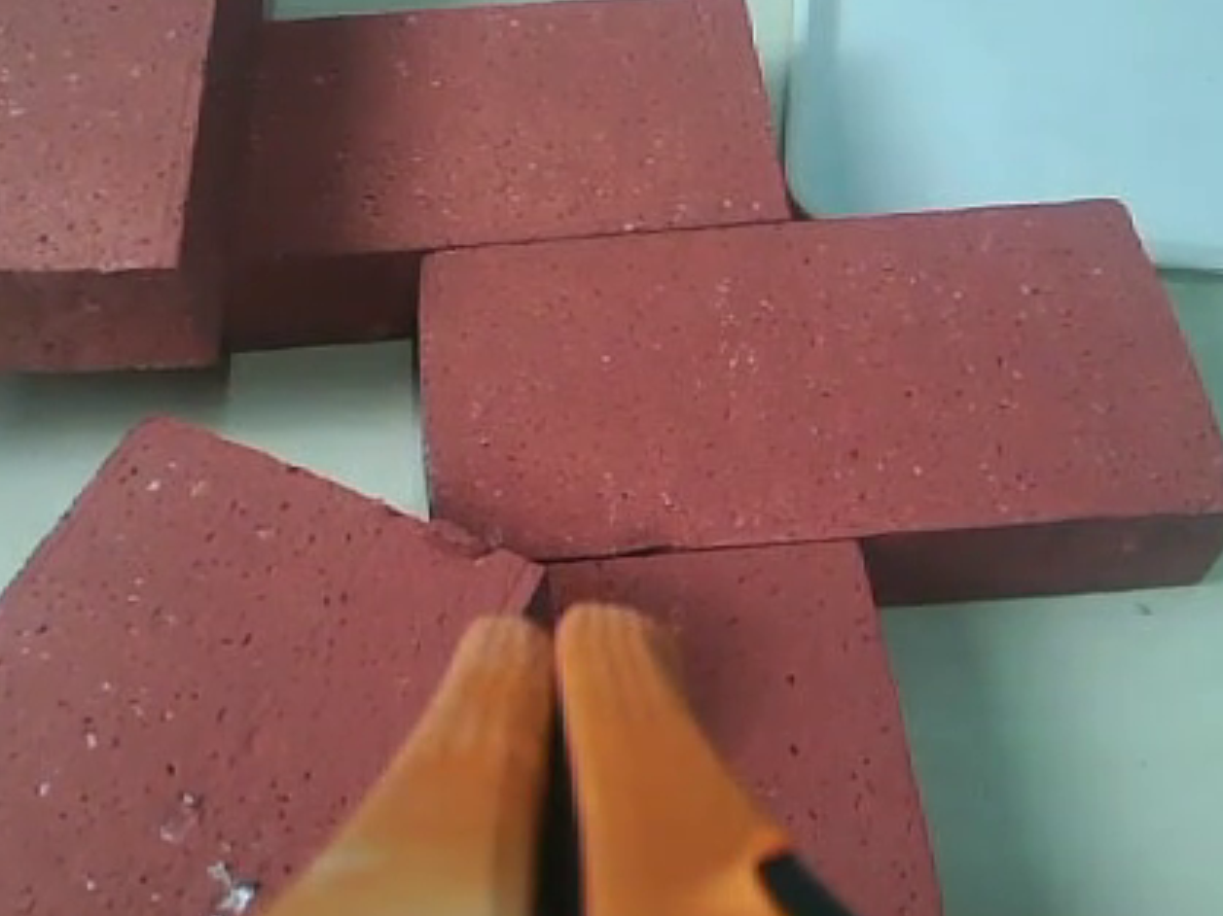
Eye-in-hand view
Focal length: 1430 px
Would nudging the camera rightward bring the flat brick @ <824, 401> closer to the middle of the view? yes
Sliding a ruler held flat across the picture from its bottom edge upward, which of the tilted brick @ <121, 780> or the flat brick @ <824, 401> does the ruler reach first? the tilted brick
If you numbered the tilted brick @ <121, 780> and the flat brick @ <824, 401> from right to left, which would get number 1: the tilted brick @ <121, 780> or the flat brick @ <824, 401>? the flat brick
